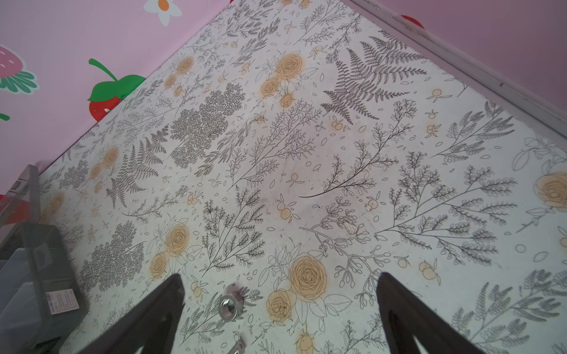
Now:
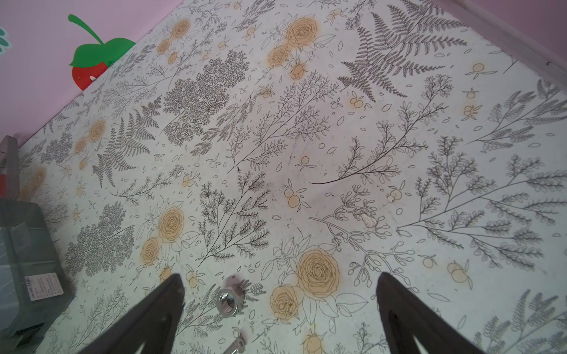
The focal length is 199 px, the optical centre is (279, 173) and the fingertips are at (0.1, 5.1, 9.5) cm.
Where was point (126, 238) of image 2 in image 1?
[137, 254]
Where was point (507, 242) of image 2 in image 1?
[468, 241]
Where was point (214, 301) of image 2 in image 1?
[217, 308]
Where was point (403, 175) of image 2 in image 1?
[378, 186]
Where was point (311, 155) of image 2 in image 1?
[299, 172]
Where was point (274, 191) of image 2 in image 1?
[268, 206]
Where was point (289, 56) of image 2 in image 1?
[279, 87]
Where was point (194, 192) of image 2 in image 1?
[197, 209]
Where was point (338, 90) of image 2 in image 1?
[321, 115]
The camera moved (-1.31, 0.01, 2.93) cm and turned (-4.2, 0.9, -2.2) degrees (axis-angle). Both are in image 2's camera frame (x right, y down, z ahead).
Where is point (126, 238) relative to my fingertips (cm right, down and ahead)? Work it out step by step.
Match in image 1: (137, 254)
Lens distortion: small
Corrected for the turn = (137, 254) rotated by (4.2, -0.9, 2.2) degrees = (133, 233)
Parallax in x = 133 − 126 = 7 px, too small to triangulate
Depth ≈ 26.5 cm
Right of the camera ≈ -20.5 cm
Down from the camera ≈ 8.1 cm
Offset = (right, down, depth) − fingertips = (-20.5, 8.1, 26.5) − (0.1, 5.1, 9.5) = (-20.6, 3.0, 17.0) cm
Between the fingers? no
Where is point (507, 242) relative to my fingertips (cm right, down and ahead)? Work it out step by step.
Match in image 1: (468, 241)
Lens distortion: small
Corrected for the turn = (468, 241) rotated by (4.2, -0.9, 2.2) degrees = (456, 231)
Parallax in x = 456 − 507 = -51 px
Pixels from centre = 456 − 279 = 177 px
Depth = (focal length × move right − pixels from centre × move ahead) / parallax = (199 × (-1.31) − 177 × 2.93) / (-51) = (-260.69 − 518.61) / (-51) = -779.3 / (-51) = 15.3 cm
Right of the camera ≈ 17.6 cm
Down from the camera ≈ 4.9 cm
Offset = (right, down, depth) − fingertips = (17.6, 4.9, 15.3) − (0.1, 5.1, 9.5) = (17.5, -0.2, 5.8) cm
Between the fingers? no
